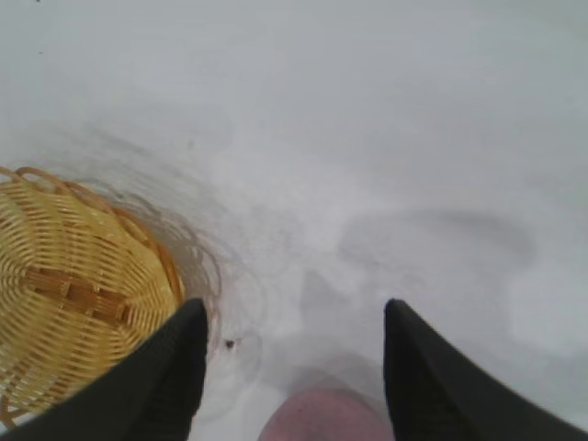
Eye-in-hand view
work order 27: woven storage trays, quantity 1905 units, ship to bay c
From where this photo was taken, how far away is the basket at (78, 304)?
Estimated at 261 millimeters.

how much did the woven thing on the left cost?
can't tell from the photo

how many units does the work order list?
1905 units

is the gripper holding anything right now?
it doesn't look like it's gripping anything, though a pinkish rounded thing is partly in view between the dark fingers.

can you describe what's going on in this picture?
a whitish surface fills most of the view, with a yellowish woven basket at the left edge. two dark, blurry gripper fingers reach in from the bottom, and part of a pinkish rounded object shows between them. there's a soft shadow on the surface over to the right.

